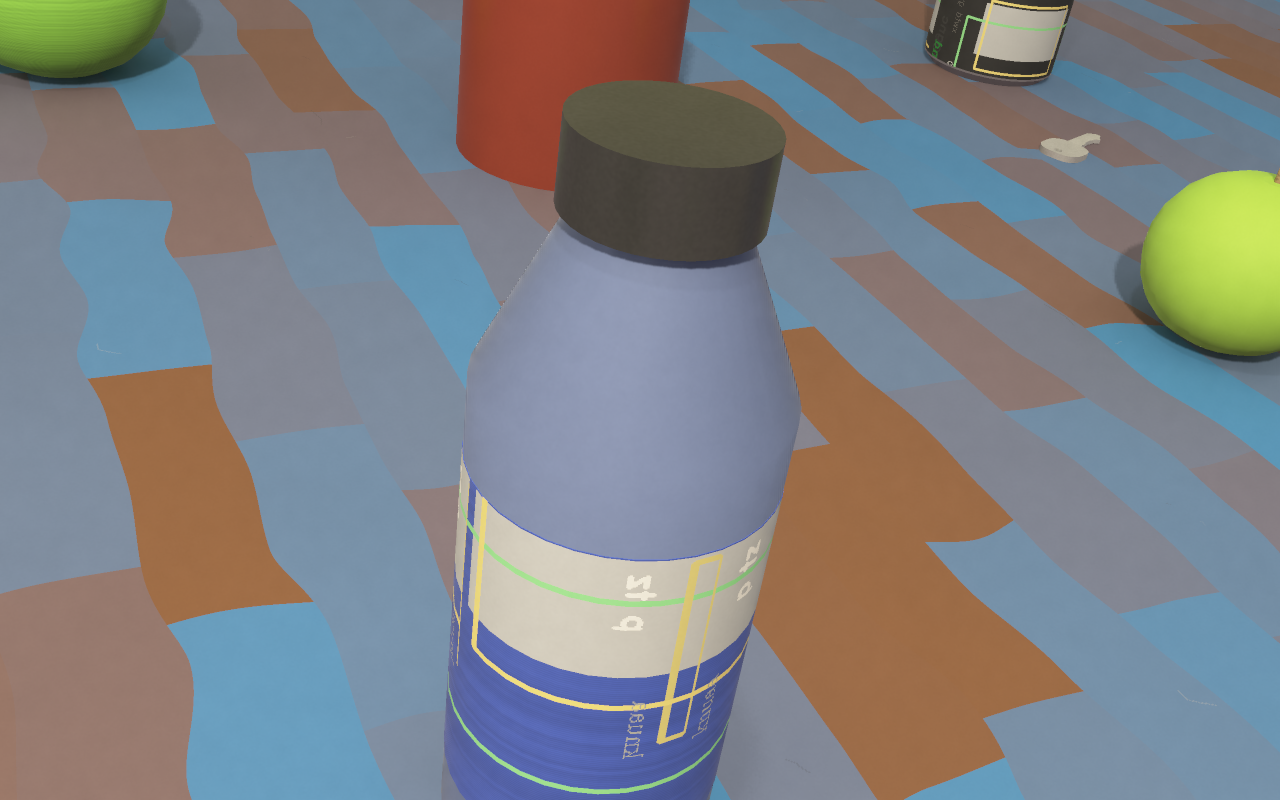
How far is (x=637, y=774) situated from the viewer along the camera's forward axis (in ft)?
0.671

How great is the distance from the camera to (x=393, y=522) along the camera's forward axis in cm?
30.2

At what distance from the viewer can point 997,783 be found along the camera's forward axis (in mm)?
259

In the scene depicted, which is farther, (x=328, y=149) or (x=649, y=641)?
(x=328, y=149)

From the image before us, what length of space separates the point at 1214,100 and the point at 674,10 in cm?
36.1

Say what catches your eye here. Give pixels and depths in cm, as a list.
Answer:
- bottle (622, 461): 17.0 cm

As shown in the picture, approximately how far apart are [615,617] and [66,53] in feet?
1.272

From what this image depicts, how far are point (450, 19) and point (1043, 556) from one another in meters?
0.418

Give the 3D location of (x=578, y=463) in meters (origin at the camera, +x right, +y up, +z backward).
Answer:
(-0.008, -0.009, -0.171)

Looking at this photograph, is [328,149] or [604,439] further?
[328,149]

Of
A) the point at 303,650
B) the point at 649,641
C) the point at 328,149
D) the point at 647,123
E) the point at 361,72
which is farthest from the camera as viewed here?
the point at 361,72

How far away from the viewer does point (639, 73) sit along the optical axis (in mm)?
453

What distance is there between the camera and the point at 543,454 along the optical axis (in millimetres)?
173

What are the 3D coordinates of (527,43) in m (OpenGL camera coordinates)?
(-0.039, 0.124, -0.441)

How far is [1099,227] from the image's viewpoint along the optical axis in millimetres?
506

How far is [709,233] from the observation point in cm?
16.3

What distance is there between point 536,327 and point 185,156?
12.82 inches

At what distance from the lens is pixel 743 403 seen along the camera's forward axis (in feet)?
0.573
